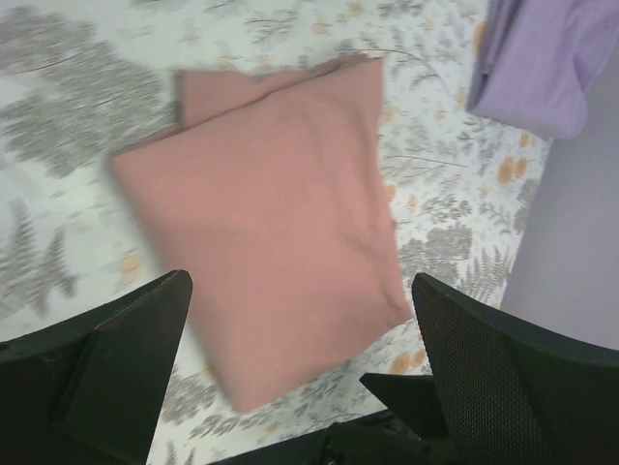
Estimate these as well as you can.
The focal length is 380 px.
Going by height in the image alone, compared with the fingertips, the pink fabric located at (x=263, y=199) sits higher.
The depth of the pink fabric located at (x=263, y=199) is 28.0 cm.
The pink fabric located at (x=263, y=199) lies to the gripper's left.
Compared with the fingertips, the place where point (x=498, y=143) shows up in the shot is higher.
